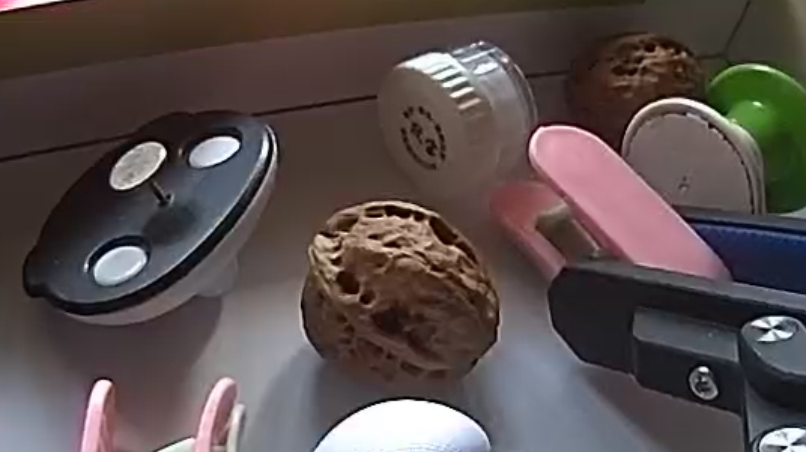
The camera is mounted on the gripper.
[request] If the walnut were mistakenly moved to exactly where the green-and-white spool is, would it shift to the right or left?
[reply] right
[request] In image terms, which way, left or right, should the gripper shift to go from the green-and-white spool over to the walnut?
[reply] left
